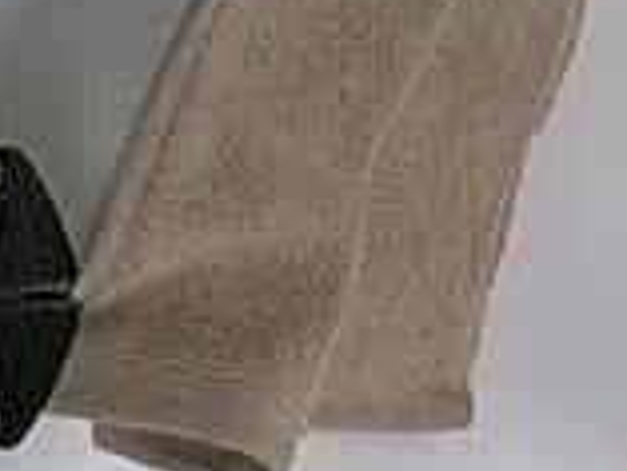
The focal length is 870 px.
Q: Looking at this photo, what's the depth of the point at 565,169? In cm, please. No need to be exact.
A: 39
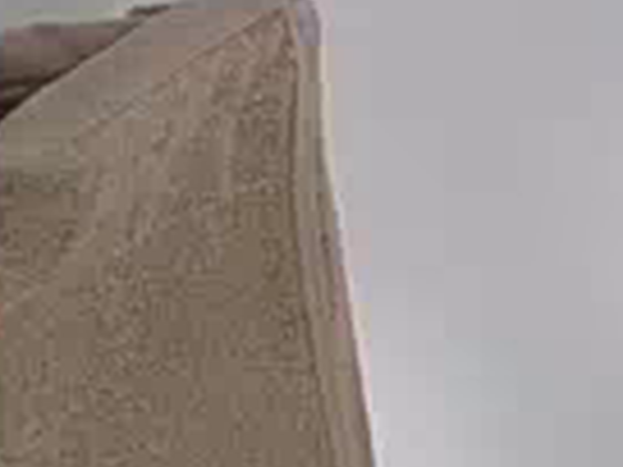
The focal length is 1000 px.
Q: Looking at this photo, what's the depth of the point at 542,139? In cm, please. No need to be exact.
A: 40
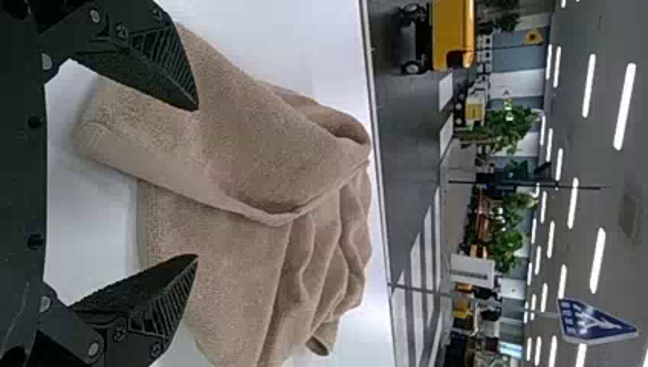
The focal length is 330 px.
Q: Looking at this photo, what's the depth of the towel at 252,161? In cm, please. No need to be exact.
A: 28
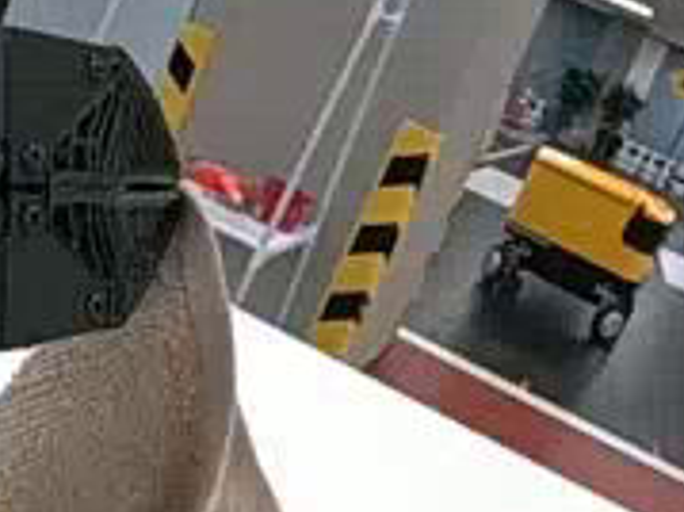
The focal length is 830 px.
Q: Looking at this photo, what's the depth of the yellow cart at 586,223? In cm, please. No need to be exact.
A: 381
